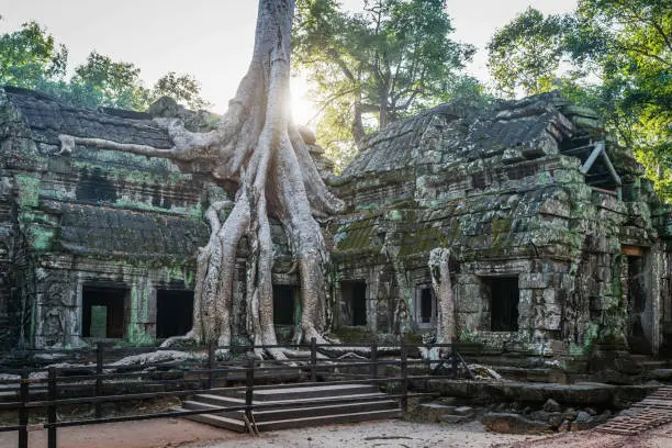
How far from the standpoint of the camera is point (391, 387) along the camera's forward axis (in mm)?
9867

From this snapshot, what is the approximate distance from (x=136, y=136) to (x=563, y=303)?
8.56 meters

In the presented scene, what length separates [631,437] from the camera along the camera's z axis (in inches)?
259

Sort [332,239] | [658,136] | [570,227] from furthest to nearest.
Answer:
[658,136], [332,239], [570,227]

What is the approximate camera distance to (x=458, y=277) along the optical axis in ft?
36.7

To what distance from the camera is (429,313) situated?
490 inches

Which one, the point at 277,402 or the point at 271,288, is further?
the point at 271,288

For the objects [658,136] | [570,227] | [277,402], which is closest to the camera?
[277,402]

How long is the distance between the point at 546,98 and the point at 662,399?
6648mm

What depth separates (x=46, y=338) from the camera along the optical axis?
411 inches

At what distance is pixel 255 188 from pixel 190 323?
3.53 metres

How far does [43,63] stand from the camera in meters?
29.6

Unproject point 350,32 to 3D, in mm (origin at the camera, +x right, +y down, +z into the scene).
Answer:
(543, -7017, 25734)

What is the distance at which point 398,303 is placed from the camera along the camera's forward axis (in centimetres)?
1215

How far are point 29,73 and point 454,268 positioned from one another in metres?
24.3

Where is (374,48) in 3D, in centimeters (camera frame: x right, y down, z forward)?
(141, -635, 2548)

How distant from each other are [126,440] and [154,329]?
15.4 feet

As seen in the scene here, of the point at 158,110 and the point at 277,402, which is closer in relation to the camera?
the point at 277,402

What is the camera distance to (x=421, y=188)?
13.2 metres

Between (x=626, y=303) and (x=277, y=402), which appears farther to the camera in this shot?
(x=626, y=303)

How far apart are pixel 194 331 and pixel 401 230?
13.1 feet

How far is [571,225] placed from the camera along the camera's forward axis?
1070cm

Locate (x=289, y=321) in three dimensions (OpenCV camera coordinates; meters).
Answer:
(-0.92, 1.92, 13.91)
